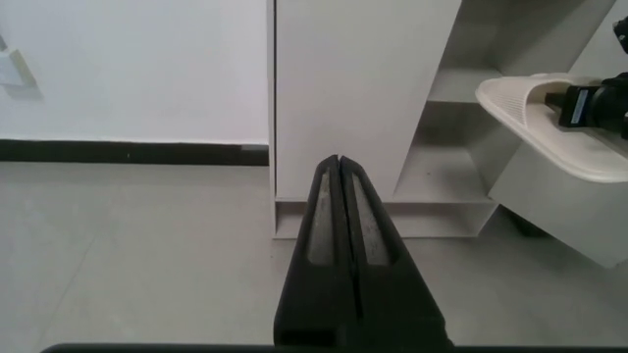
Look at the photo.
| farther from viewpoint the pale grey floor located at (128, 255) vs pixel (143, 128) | Pixel (143, 128). |
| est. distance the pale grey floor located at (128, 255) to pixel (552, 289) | 86.5 centimetres. |
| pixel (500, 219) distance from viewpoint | 77.1 centimetres. |
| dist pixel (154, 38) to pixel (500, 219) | 86.6 centimetres. |
